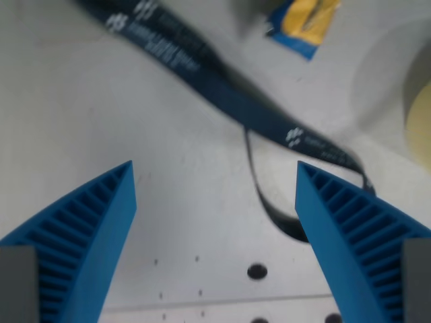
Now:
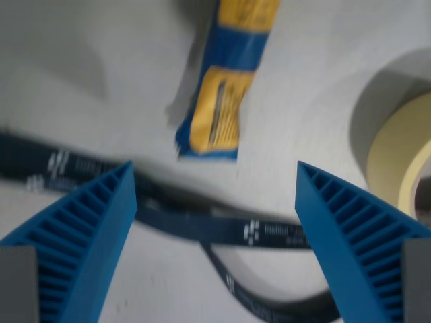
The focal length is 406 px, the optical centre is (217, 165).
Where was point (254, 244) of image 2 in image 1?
[292, 147]
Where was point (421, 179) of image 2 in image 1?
out of view
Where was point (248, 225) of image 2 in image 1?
[292, 130]
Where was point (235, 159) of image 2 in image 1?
[309, 59]
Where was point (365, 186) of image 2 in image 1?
[401, 128]
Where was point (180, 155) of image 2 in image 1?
[267, 35]
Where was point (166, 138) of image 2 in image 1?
[249, 22]
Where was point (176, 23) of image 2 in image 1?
out of view
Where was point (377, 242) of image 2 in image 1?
on the gripper
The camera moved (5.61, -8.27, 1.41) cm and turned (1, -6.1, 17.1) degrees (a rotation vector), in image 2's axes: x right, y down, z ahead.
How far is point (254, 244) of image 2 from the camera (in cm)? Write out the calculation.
Same point in image 1: (292, 147)
Lens distortion: small
With the camera's turn undone = (292, 147) rotated by (-1, 6.1, -17.1) degrees = (329, 125)
Disparity in y = 125 - 244 = -119 px
Pixels from centre = 125 - 165 = -40 px
Depth = (focal length × move down - pixels from centre × move ahead) / disparity = (406 × (-8.27) - (-40) × 1.41) / (-119) = (-3357.62 - (-56.4)) / (-119) = -3301.22 / (-119) = 27.7 cm
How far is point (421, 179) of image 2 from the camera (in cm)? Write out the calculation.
Same point in image 1: out of view, so can't triangulate
Depth ≈ 28.1 cm
